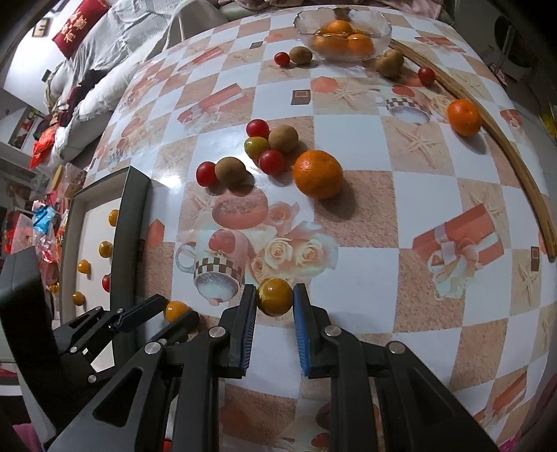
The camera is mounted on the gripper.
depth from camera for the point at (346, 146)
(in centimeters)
16.8cm
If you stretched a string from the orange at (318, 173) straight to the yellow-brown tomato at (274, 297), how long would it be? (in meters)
0.085m
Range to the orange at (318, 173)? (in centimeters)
13.8cm
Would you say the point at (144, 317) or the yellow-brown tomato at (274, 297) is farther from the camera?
the point at (144, 317)
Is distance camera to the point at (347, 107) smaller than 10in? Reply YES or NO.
YES
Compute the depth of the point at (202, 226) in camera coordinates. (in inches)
7.6in
